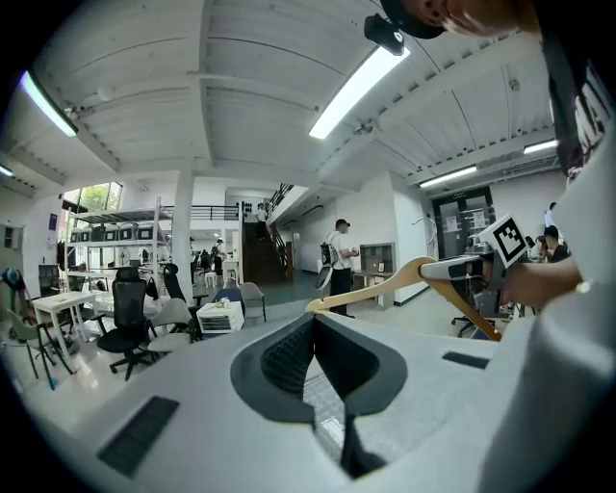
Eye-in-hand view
(1) Along the viewing direction, how far away is pixel (378,265) in m? A rough figure will do.
Solution: 2.9 meters, roughly.
(2) Pixel (350,208) is how far from the camera in m? A rough figure will do.
Solution: I'd estimate 3.6 meters.
(3) I'd like to know the distance between pixel (324,142) and pixel (314,223). Use m. A rough figure will do.
Solution: Around 3.2 meters, point to point.
(4) Pixel (314,223): how much farther than pixel (324,142) in m? A rough figure will do.
Solution: 3.1 meters.
(5) Okay, pixel (425,291) versus pixel (411,320): which one's closer to the camera?
Solution: Pixel (411,320).
(6) In three-dimensional space, how far apart are pixel (425,291) and pixel (350,208) in m? A rough figure will do.
Solution: Just about 2.9 meters.
(7) Checking: how far is pixel (187,328) from my camera right now in m? A rough figure will do.
Solution: That's 1.3 meters.
(8) How far is pixel (187,328) away from pixel (378,265) in m? A rough figure will do.
Solution: 3.4 meters
